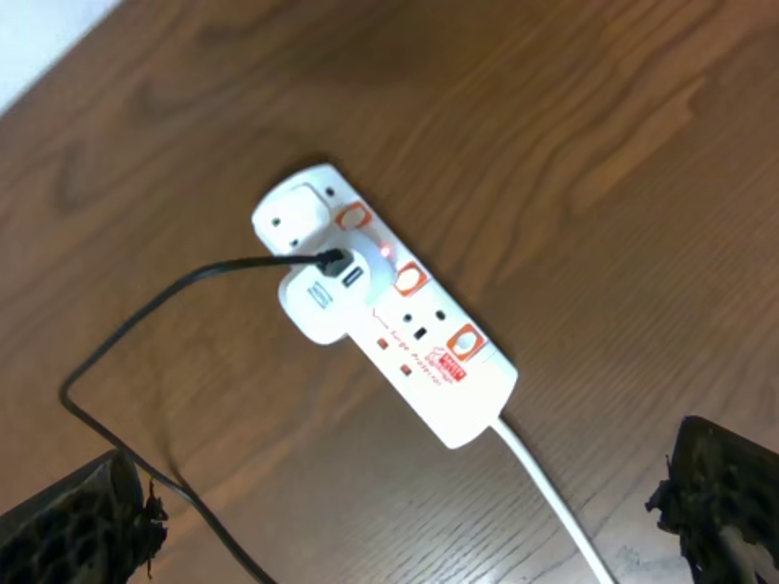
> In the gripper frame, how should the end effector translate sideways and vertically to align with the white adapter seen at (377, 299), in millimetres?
8 left and 75 down
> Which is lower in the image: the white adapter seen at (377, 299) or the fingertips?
the fingertips
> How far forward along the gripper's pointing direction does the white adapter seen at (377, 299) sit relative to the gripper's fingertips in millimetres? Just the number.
234
